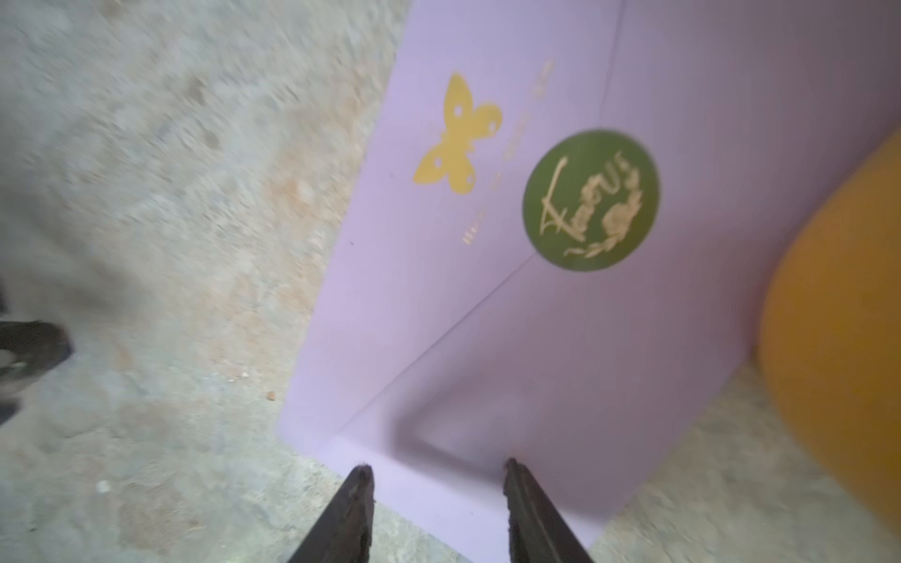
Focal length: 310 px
Looking through the camera, the lilac envelope at pixel (536, 340) is about 4 inches away.
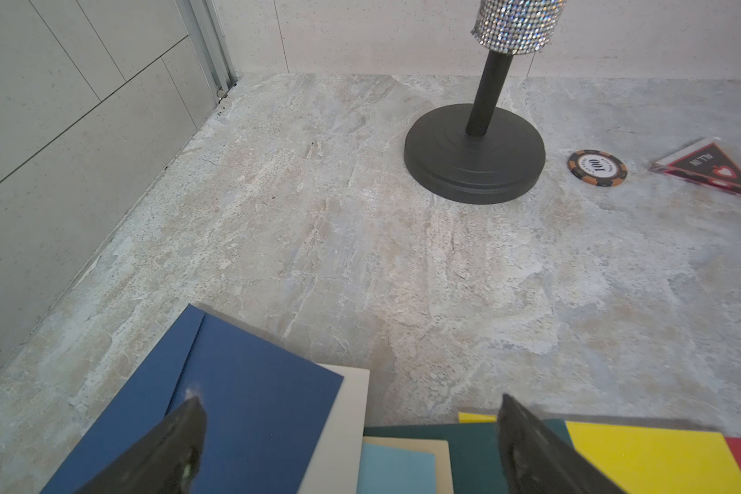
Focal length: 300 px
Looking through the camera, the navy envelope at pixel (249, 403) is about 6 inches away.
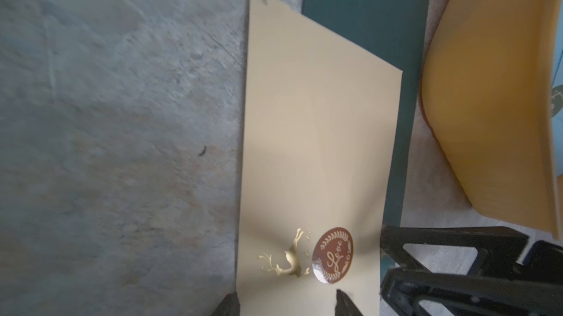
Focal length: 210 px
Looking through the camera, the storage box at pixel (480, 116) is about 5 inches away.
